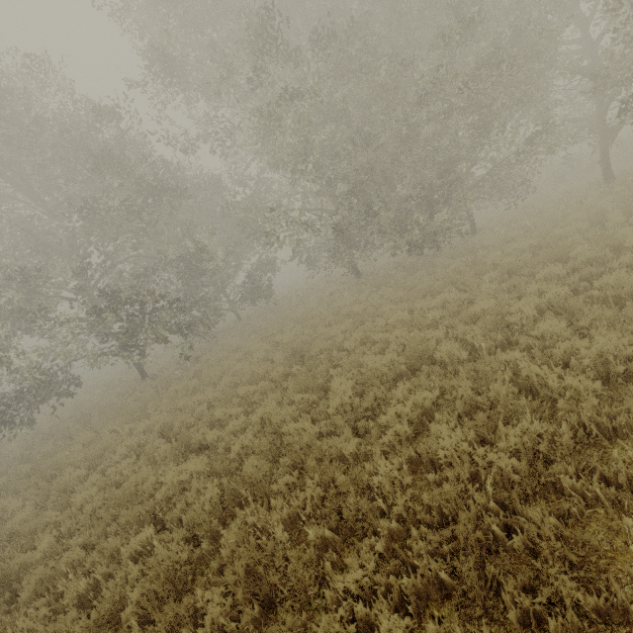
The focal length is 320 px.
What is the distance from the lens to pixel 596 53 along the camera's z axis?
560 inches

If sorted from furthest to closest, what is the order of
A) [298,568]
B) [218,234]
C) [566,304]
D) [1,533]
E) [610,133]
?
[218,234] > [610,133] > [1,533] > [566,304] > [298,568]

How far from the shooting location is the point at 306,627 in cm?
328

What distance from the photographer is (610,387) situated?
4617 millimetres

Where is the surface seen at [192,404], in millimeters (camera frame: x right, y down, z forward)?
(-4192, 2956, 10688)

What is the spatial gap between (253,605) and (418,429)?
3332 millimetres

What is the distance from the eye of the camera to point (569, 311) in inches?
254

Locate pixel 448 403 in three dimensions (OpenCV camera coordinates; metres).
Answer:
(2.27, 1.49, 5.45)

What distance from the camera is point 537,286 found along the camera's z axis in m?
7.48

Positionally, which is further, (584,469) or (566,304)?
(566,304)

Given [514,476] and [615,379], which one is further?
[615,379]

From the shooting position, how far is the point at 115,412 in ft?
45.5

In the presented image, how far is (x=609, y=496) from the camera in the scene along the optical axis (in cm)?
319

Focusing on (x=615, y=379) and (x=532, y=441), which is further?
(x=615, y=379)

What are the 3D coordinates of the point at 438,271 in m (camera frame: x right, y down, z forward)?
(5.36, -1.98, 13.90)

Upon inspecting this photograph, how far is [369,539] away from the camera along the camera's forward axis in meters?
3.73

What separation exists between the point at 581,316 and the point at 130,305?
1448 cm

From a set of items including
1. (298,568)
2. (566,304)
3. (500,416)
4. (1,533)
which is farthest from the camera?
(1,533)

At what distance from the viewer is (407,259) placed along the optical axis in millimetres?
18609

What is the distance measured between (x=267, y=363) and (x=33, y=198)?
50.8ft

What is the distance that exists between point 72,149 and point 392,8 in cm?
1451

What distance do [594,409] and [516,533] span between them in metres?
1.85

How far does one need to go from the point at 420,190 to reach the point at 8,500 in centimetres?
1825
